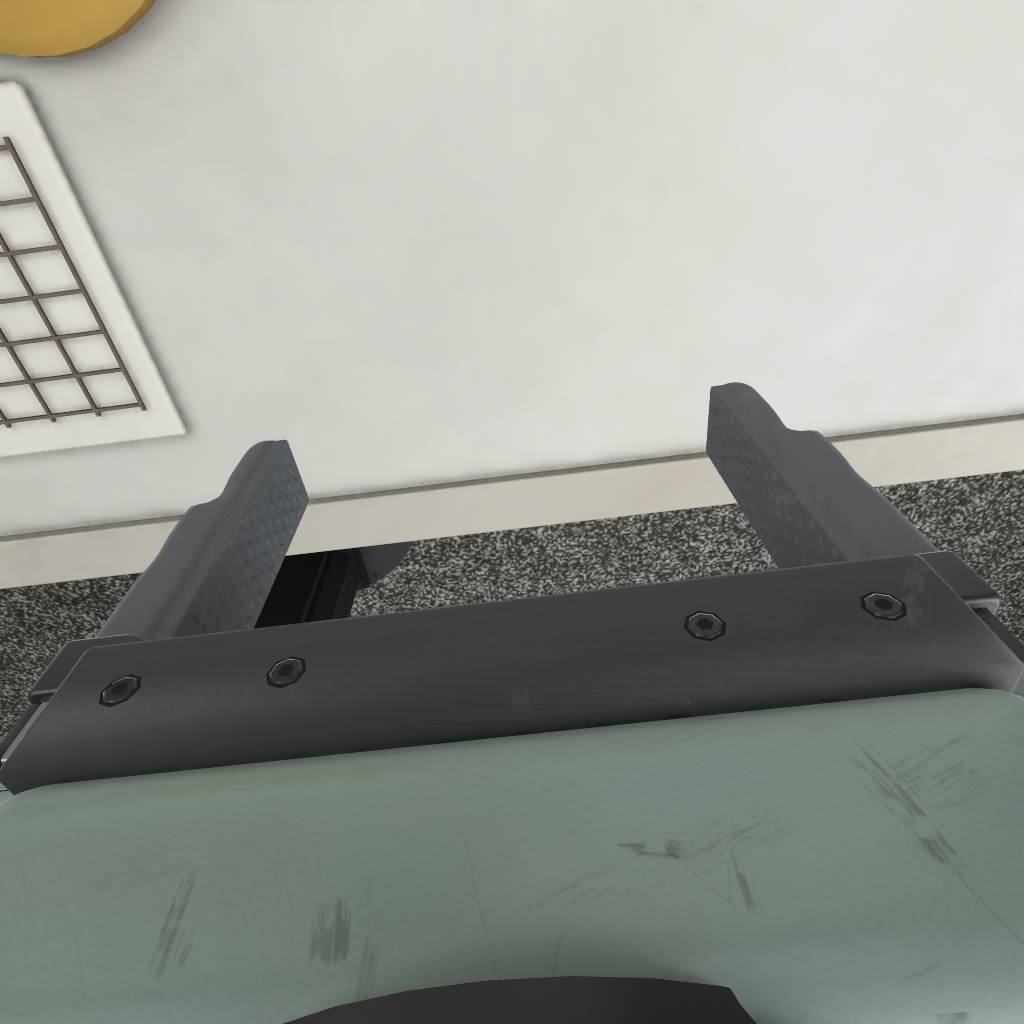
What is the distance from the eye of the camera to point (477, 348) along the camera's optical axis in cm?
35.3

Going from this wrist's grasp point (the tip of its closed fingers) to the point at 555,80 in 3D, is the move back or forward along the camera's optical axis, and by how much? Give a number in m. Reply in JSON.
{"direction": "forward", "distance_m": 0.119}

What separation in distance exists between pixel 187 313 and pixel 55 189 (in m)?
0.076

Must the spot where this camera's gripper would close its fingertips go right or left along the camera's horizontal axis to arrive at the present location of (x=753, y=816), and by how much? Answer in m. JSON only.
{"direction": "right", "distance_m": 0.024}

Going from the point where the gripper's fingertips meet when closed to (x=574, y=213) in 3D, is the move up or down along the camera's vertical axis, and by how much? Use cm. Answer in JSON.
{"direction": "up", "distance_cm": 13.8}

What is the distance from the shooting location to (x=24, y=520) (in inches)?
16.11

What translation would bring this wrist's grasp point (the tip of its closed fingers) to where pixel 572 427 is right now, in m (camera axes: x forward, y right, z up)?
(0.221, 0.042, 0.036)

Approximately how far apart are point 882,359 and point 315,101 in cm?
34.3

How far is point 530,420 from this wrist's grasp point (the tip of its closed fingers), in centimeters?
22.2

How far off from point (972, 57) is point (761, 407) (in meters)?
0.284

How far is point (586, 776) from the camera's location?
2.22 inches

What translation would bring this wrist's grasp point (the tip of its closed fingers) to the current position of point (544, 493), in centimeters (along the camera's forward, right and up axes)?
(24.0, 2.5, -0.6)

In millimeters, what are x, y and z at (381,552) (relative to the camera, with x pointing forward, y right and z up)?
(1066, -231, -72)

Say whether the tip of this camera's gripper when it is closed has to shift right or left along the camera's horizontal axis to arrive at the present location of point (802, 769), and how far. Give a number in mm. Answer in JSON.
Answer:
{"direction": "right", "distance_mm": 29}

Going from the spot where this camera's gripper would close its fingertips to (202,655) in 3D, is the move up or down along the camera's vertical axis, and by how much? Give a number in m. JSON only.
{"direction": "down", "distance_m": 0.036}

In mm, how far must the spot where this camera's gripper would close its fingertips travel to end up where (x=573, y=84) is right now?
221

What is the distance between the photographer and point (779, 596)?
73 millimetres

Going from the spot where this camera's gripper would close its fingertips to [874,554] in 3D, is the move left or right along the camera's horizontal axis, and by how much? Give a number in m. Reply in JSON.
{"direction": "right", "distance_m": 0.060}

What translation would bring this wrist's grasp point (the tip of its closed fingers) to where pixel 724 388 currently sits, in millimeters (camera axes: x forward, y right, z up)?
(-10, 57, 13)

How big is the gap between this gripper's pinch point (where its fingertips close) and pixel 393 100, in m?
0.220
